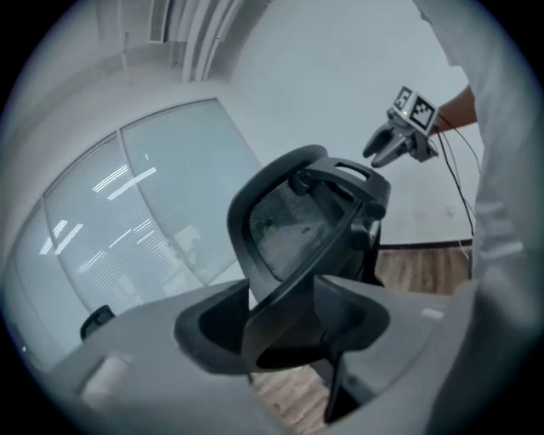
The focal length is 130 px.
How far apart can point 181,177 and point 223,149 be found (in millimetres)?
457

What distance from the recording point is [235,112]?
3.760ft

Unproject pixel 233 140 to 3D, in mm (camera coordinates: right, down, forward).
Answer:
(-427, -760, 1127)

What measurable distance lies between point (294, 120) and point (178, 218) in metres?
1.271

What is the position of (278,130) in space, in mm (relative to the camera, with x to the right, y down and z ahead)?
(20, -876, 1150)

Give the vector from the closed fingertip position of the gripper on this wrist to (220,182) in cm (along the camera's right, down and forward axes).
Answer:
(-48.7, -35.3, 91.9)

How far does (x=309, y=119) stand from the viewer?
2.953ft

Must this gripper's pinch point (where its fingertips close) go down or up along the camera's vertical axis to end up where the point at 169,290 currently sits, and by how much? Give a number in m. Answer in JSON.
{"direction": "down", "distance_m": 0.492}

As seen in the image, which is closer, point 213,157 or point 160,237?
point 160,237

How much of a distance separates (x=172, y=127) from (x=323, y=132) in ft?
4.309

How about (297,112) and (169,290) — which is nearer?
(169,290)

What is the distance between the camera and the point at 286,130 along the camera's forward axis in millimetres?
1099

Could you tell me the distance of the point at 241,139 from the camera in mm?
1176

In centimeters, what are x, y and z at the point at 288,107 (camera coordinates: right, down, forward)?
(10.9, -98.3, 94.0)

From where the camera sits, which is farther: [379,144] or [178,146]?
[178,146]

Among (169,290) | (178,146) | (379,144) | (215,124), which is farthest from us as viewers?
(215,124)

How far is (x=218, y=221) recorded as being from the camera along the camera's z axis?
3.249 ft

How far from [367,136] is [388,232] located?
0.814 meters

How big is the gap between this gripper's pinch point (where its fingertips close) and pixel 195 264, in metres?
1.016

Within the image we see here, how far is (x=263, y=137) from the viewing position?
1292mm

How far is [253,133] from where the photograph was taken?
4.067 ft

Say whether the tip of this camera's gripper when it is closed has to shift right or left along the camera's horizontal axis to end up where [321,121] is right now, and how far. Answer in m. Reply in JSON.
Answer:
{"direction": "right", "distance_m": 0.353}

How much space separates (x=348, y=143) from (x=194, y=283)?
62.76 inches

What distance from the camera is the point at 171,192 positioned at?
810 millimetres

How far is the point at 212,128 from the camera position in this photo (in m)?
1.023

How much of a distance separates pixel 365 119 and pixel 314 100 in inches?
16.20

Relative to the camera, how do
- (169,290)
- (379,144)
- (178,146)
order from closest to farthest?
1. (379,144)
2. (169,290)
3. (178,146)
